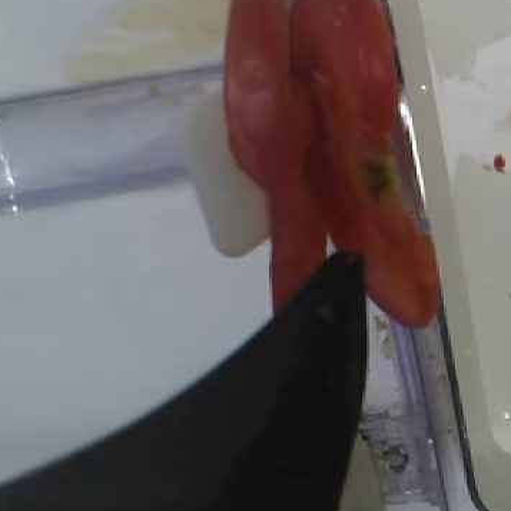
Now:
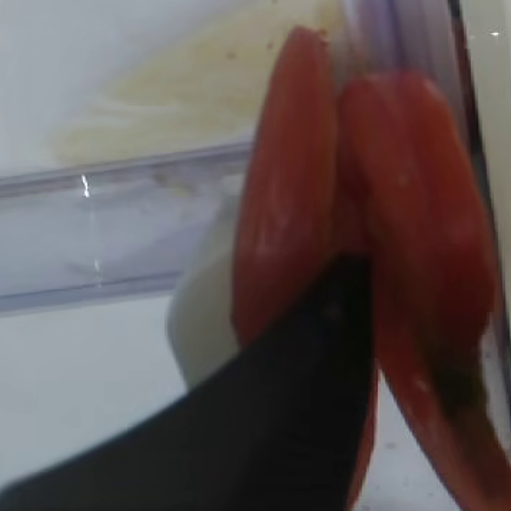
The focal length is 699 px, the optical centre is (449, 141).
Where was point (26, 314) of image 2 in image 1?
[36, 213]
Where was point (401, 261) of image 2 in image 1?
[338, 88]
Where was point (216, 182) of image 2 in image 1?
[197, 91]
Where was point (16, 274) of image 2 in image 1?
[30, 177]
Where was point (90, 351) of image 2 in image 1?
[89, 244]
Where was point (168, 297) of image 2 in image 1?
[155, 193]
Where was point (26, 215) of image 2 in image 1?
[42, 125]
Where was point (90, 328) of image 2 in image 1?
[90, 223]
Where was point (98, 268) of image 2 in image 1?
[98, 169]
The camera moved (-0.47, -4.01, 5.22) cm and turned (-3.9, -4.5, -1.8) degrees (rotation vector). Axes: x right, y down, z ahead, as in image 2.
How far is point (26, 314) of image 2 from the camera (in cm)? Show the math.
Same point in image 1: (36, 213)
Lens distortion: small
With the camera's turn undone = (36, 213) rotated by (3.9, 4.5, 1.8) degrees = (107, 152)
Shift in y = 152 - 314 = -162 px
Pixels from centre = 152 - 141 = 11 px
Depth = (focal length * move down - pixels from centre * move ahead) / shift = (699 * (-4.01) - 11 * 5.22) / (-162) = (-2802.99 - 57.42) / (-162) = -2860.41 / (-162) = 17.7 cm
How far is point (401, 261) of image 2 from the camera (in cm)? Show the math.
Same point in image 1: (338, 88)
Lens distortion: small
With the camera's turn undone = (338, 88) rotated by (3.9, 4.5, 1.8) degrees = (396, 38)
Shift in y = 38 - 261 = -223 px
Pixels from centre = 38 - 141 = -103 px
Depth = (focal length * move down - pixels from centre * move ahead) / shift = (699 * (-4.01) - (-103) * 5.22) / (-223) = (-2802.99 - (-537.66)) / (-223) = -2265.33 / (-223) = 10.2 cm
